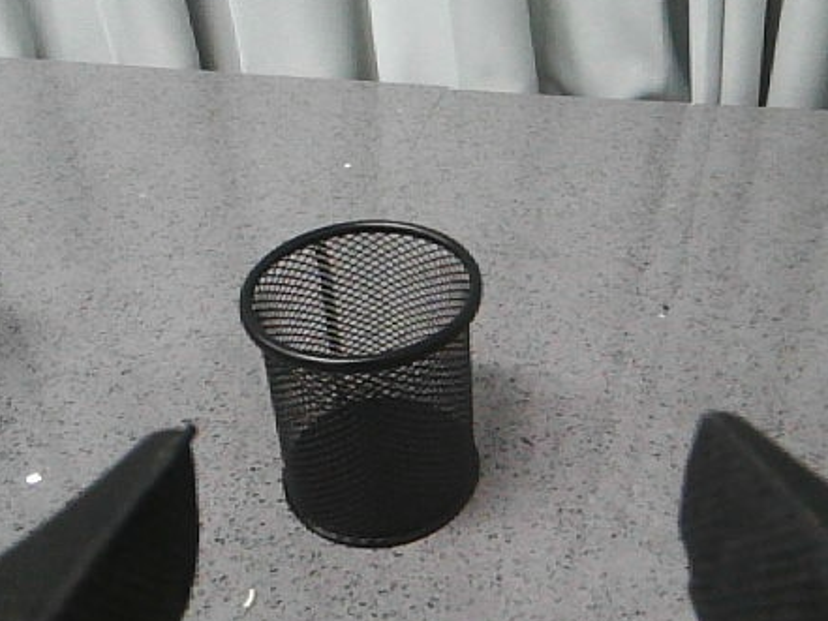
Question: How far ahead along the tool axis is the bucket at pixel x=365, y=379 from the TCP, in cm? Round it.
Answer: roughly 17 centimetres

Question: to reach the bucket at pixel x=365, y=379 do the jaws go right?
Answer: no

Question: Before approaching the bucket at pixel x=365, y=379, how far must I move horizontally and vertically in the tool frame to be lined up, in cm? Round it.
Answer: left by 3 centimetres, then down by 8 centimetres

